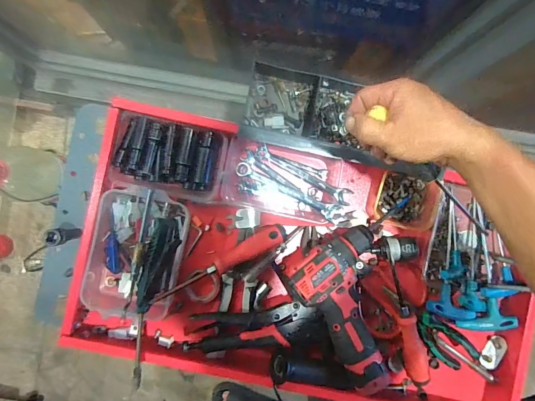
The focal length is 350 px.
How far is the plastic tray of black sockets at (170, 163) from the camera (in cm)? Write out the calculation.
Edge pixels: (114, 144), (223, 168)
Real size across the line of sight ~ 16.9 cm
Apparent size = sqrt((223 - 114)**2 + (168 - 144)**2) = 112 px
Depth = focal length * real size / apparent size = 350 * 16.9 / 112 = 52.8 cm
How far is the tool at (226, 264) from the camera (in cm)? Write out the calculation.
Edge pixels: (153, 303), (282, 226)
Real size across the line of sight ~ 21.9 cm
Apparent size = sqrt((282 - 153)**2 + (303 - 226)**2) = 150 px
Depth = focal length * real size / apparent size = 350 * 21.9 / 150 = 51.1 cm
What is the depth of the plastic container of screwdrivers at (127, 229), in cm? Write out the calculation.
Edge pixels: (144, 186), (115, 316)
Real size across the line of sight ~ 20.0 cm
Apparent size = sqrt((144 - 115)**2 + (316 - 186)**2) = 133 px
Depth = focal length * real size / apparent size = 350 * 20.0 / 133 = 52.6 cm
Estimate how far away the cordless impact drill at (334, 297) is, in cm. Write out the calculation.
Edge pixels: (307, 243), (381, 390)
Real size across the line of sight ~ 24.1 cm
Apparent size = sqrt((381 - 307)**2 + (390 - 243)**2) = 165 px
Depth = focal length * real size / apparent size = 350 * 24.1 / 165 = 51.1 cm
